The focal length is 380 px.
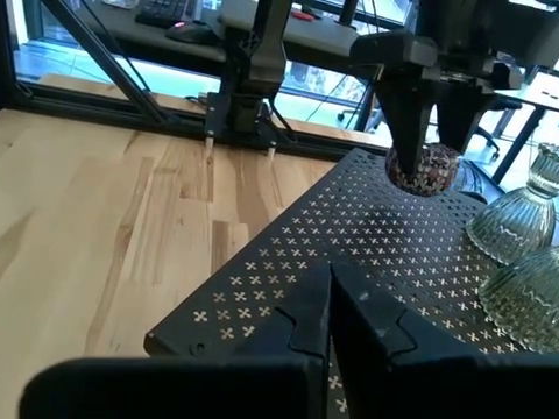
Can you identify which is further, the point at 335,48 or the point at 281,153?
the point at 335,48

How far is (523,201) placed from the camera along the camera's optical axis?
0.294 meters

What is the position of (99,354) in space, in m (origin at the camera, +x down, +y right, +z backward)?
(0.114, -0.141, -0.302)

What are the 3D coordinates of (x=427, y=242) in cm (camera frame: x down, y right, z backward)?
(2.6, 11.8, -29.3)

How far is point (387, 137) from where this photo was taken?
87.2cm

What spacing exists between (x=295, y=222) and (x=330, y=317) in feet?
0.642

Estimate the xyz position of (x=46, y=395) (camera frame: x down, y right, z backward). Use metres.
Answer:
(0.017, -0.022, -0.036)

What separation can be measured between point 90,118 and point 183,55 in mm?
368

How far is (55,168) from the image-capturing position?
0.486 metres

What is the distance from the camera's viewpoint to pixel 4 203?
415 mm

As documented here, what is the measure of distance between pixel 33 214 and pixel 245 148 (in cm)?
33.8

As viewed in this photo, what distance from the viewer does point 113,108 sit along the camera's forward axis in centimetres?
63.4

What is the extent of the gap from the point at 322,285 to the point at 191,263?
339mm

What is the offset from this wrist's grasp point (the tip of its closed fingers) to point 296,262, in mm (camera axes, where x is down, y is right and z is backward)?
(15, -5, -132)

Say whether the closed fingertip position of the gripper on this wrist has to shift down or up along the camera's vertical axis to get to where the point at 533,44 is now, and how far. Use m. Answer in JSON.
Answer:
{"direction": "up", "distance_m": 0.128}

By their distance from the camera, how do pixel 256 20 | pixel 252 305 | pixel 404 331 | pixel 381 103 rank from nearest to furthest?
pixel 404 331, pixel 252 305, pixel 381 103, pixel 256 20

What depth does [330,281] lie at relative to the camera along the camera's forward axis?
9.0 cm

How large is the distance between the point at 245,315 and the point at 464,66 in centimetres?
24.3

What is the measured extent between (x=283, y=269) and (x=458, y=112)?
223mm

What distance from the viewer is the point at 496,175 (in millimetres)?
3287

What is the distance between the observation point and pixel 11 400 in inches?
10.33

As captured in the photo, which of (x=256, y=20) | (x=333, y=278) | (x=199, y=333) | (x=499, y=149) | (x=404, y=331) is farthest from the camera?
(x=499, y=149)

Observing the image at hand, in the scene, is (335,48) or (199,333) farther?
(335,48)

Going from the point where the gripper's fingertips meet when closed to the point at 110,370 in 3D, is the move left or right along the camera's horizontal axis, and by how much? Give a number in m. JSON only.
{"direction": "left", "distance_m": 0.031}

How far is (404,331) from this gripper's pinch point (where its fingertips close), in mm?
45

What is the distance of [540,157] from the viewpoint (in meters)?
0.280

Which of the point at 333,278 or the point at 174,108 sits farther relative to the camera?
the point at 174,108
